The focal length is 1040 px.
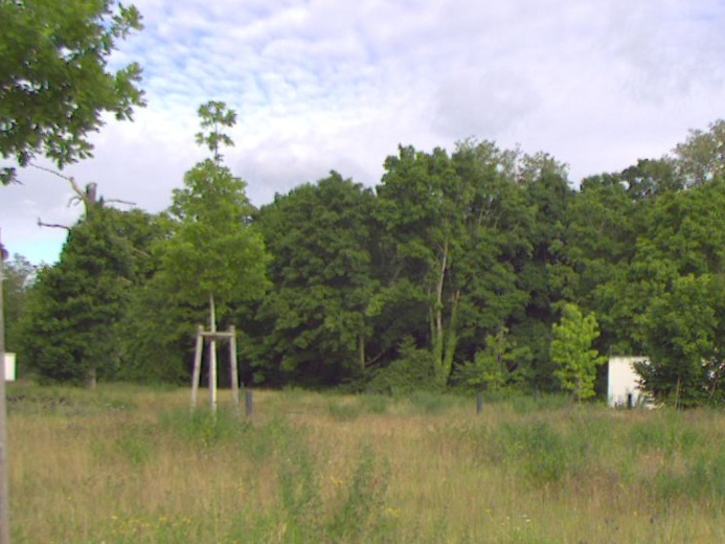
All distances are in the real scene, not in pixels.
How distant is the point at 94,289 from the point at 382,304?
74.1ft

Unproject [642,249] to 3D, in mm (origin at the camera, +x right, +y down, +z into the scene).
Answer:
(15415, -1194, 56558)

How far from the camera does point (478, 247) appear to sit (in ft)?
240

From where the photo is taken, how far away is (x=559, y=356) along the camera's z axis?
1034 inches

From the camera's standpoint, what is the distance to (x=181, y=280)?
17.9 metres

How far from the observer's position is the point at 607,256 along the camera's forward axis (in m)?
66.7

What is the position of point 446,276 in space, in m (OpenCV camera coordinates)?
(6.22, 0.36, 76.04)

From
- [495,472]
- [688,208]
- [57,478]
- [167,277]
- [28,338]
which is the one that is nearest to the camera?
[57,478]

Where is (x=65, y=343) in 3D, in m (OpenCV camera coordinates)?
(-17.06, 4.06, 61.25)

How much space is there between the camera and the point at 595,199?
62.8 m

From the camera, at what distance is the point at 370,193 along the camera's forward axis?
253 ft

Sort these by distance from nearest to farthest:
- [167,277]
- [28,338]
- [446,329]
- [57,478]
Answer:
[57,478] < [167,277] < [28,338] < [446,329]

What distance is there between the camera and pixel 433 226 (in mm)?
71689

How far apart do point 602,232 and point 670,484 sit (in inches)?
2108

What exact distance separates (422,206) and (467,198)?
12.4 feet

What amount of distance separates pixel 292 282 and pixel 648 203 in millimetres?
27972

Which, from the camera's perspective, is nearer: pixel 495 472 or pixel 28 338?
pixel 495 472

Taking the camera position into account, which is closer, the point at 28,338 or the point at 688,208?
the point at 688,208

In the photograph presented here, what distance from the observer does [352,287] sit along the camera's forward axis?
7273cm

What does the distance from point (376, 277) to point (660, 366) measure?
1448 inches

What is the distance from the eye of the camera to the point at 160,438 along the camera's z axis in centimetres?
1535

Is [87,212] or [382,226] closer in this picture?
[87,212]

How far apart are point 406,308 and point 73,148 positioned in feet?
239
